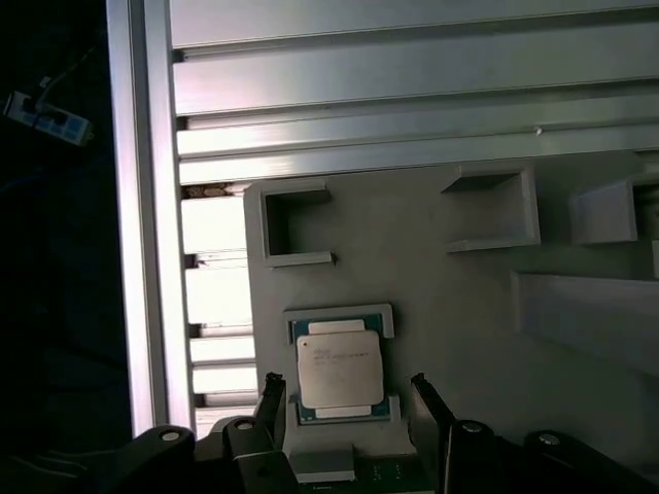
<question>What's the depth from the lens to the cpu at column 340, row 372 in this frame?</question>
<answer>0.207 meters</answer>
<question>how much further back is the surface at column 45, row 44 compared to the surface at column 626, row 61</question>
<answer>0.874 meters</answer>
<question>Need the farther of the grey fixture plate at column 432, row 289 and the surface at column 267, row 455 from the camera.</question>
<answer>the grey fixture plate at column 432, row 289</answer>
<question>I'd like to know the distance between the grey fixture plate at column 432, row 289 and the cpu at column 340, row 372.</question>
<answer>0.066 meters</answer>
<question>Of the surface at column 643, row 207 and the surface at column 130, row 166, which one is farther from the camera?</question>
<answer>the surface at column 130, row 166</answer>
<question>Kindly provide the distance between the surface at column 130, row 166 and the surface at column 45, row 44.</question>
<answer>1.199 meters</answer>
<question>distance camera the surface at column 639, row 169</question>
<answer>0.219 meters</answer>
